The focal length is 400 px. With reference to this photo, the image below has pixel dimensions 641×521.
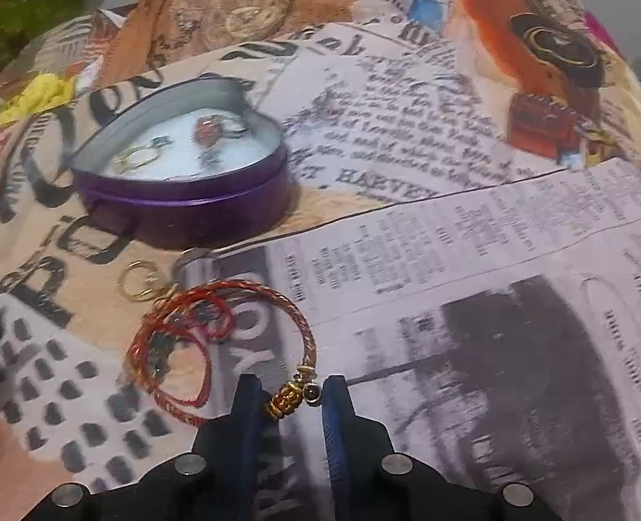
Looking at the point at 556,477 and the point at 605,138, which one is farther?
the point at 605,138

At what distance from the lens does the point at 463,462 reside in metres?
0.11

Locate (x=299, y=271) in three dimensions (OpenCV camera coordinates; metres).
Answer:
(-0.008, 0.004, 0.157)

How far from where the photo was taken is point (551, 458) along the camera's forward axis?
0.10 meters

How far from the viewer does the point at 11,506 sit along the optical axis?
80mm

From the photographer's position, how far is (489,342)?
0.13 meters

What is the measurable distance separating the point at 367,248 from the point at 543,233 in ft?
0.28

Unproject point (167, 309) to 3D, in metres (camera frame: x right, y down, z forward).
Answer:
(-0.059, 0.019, 0.144)

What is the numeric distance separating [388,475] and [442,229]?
4.68 inches

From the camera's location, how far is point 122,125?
183 millimetres

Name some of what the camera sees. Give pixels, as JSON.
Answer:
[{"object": "red braided cord bracelet", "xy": [228, 342]}]

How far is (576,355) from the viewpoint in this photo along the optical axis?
0.408 feet

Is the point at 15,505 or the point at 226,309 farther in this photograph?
the point at 226,309

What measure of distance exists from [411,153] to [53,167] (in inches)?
9.55

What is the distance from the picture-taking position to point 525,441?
0.352 feet

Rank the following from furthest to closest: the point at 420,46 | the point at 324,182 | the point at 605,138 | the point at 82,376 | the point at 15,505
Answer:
1. the point at 420,46
2. the point at 605,138
3. the point at 324,182
4. the point at 82,376
5. the point at 15,505

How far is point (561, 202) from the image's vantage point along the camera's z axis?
0.18 metres

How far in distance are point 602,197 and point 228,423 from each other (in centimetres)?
21.7
